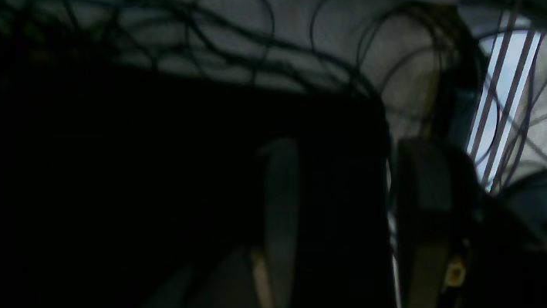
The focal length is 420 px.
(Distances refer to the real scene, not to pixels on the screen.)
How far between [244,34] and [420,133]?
11.90 inches

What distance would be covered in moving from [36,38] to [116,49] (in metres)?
0.115

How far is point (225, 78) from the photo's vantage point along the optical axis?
0.677 meters

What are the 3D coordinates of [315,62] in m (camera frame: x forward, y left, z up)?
(0.634, -0.065, 0.134)

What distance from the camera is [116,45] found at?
0.699m

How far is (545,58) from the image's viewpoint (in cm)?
56.4

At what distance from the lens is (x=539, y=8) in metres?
0.390

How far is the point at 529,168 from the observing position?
62.7 centimetres

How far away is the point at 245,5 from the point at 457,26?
29.4 centimetres

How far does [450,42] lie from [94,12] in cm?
51.2

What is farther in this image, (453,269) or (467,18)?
(467,18)

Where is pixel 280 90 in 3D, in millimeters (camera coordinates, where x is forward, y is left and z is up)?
(647, -14, 93)

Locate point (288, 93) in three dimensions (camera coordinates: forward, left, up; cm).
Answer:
(63.3, -2.6, 8.8)

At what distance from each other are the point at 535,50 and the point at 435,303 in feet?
1.941

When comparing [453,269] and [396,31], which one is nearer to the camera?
[453,269]

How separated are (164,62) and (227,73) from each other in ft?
0.311

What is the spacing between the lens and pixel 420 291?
8.6cm

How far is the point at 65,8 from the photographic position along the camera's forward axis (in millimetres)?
691

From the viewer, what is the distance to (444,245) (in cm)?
7.9

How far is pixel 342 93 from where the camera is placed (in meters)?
0.639
